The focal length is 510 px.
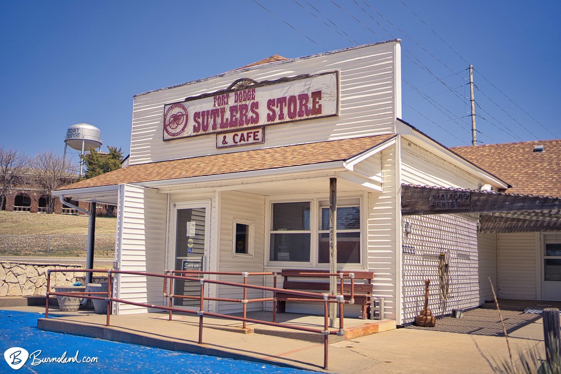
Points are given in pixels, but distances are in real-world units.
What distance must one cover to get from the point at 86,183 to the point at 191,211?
3.34 meters

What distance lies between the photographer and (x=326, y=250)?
1141 centimetres

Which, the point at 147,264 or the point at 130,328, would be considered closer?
the point at 130,328

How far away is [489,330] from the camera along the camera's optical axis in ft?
33.2

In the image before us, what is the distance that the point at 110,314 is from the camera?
1105 cm

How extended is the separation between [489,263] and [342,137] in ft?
28.8

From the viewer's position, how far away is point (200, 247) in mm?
12156

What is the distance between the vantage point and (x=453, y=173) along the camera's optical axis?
13969mm

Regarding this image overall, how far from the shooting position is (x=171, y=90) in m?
14.8

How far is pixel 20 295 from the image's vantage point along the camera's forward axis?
1430 cm

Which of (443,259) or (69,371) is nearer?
(69,371)

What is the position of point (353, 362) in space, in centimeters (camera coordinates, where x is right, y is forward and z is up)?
(99, 691, -235)

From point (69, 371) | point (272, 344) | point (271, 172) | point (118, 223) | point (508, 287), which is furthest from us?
point (508, 287)

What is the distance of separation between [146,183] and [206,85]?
363 centimetres

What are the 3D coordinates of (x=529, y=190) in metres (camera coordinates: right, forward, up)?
(8.08, 16.72, -0.13)

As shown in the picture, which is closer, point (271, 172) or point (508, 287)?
point (271, 172)

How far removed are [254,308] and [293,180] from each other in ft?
12.5

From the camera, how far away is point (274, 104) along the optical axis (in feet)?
41.4

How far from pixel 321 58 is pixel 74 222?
34706 millimetres

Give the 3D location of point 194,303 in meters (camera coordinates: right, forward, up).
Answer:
(-2.00, 12.02, -2.72)

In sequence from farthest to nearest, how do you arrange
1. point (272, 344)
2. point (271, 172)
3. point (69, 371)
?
1. point (271, 172)
2. point (272, 344)
3. point (69, 371)

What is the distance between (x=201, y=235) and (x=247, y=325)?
3341 mm

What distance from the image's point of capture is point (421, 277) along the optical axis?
11.4m
